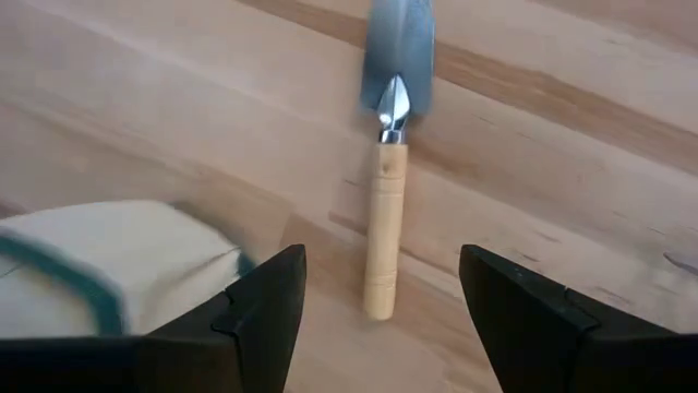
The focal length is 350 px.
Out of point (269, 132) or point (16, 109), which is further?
point (16, 109)

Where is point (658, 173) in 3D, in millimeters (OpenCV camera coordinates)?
(136, -10, 157)

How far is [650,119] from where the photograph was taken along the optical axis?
154 millimetres

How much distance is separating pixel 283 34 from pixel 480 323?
0.535 feet

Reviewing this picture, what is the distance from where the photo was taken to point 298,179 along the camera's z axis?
196 mm

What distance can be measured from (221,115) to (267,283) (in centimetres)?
14.8

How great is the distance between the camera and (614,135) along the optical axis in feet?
0.519

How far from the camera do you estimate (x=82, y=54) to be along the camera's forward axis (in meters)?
0.210

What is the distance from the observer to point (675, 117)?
15.2 cm

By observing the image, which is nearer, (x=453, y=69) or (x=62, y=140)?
(x=453, y=69)

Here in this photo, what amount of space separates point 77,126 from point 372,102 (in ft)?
0.624

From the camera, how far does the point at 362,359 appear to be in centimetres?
20.9

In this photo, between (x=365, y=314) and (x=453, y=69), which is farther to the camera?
(x=365, y=314)

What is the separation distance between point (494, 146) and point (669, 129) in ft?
0.238

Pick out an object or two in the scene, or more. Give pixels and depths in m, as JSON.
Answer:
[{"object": "light wooden table", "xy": [567, 130], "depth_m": 0.162}, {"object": "wood-handled metal trowel", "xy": [384, 207], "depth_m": 0.178}]

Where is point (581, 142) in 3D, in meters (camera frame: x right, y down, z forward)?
(0.104, -0.025, 0.162)

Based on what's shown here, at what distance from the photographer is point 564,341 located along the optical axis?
62 mm

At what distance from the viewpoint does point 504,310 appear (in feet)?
0.268
